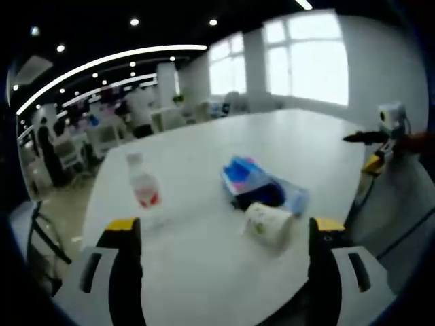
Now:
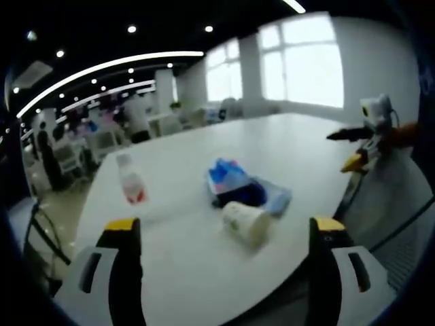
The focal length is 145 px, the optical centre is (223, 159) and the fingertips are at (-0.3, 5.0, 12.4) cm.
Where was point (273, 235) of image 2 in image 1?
[295, 237]
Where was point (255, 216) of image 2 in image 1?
[283, 219]
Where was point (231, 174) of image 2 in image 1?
[251, 173]
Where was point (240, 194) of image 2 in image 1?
[260, 194]
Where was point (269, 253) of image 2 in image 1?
[292, 255]
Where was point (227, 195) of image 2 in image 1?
[247, 196]
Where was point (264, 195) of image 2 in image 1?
[283, 196]
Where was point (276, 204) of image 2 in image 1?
[297, 205]
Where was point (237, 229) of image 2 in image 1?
[263, 232]
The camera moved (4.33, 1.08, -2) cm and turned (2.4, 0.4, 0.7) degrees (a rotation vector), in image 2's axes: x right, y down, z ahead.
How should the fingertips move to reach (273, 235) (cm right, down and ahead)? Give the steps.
Same point in image 1: (295, 237)
Lens distortion: too large to triangulate
Depth ≈ 25.3 cm
Right of the camera ≈ 10.2 cm
Down from the camera ≈ 15.4 cm
From the fingertips = (right, down, depth) - fingertips = (10.2, 15.4, 25.3) - (-0.3, 5.0, 12.4) = (10.5, 10.4, 12.9) cm
Would closing now pinch that exact spot? no
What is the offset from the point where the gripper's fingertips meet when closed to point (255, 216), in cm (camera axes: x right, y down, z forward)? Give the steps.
Same point in image 1: (283, 219)
Lens distortion: too large to triangulate
Depth ≈ 22.6 cm
Right of the camera ≈ 5.4 cm
Down from the camera ≈ 9.5 cm
From the fingertips = (right, down, depth) - fingertips = (5.4, 9.5, 22.6) - (-0.3, 5.0, 12.4) = (5.7, 4.5, 10.2) cm
Would closing now pinch that exact spot? no
